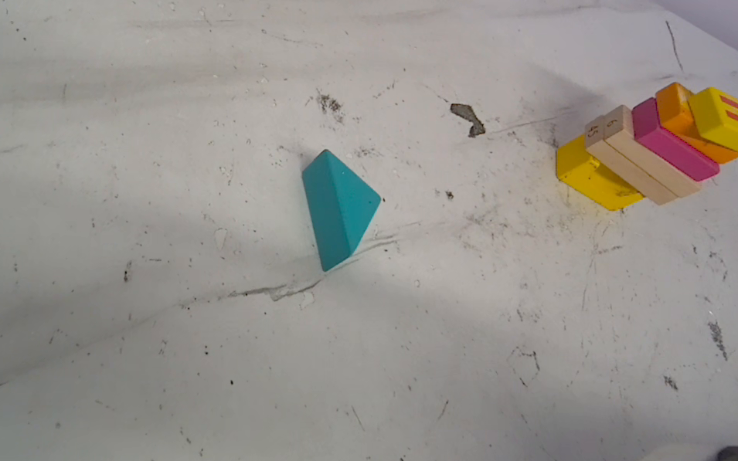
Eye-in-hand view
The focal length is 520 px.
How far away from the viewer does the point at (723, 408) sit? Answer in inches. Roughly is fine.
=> Approx. 18 inches
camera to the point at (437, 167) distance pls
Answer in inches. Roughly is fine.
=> Approx. 15 inches
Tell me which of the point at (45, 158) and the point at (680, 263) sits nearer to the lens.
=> The point at (45, 158)
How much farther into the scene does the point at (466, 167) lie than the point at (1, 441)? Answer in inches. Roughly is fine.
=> Approx. 8 inches
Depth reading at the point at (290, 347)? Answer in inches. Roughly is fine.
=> Approx. 10 inches
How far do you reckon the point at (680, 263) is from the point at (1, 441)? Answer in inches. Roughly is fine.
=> Approx. 20 inches
